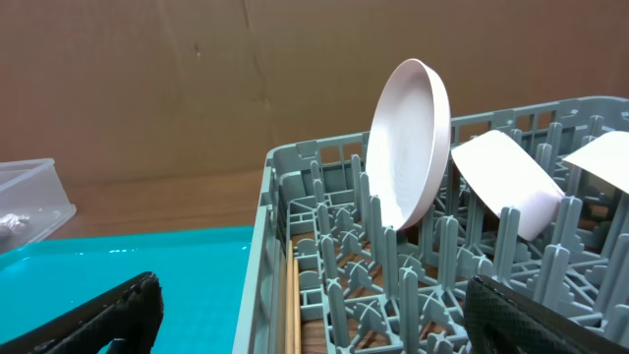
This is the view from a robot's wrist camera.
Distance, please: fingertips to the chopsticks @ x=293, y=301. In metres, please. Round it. 0.21m.
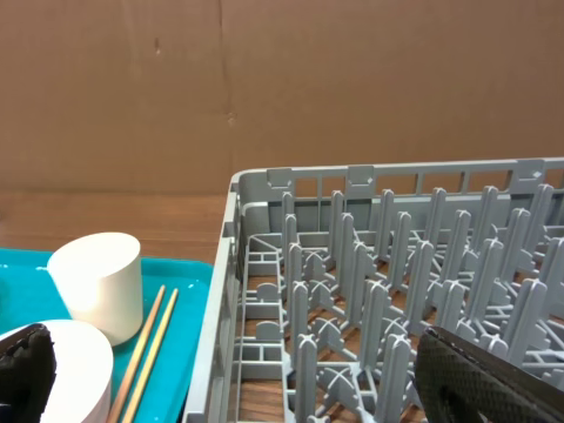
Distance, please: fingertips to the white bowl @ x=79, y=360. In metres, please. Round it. 0.24m.
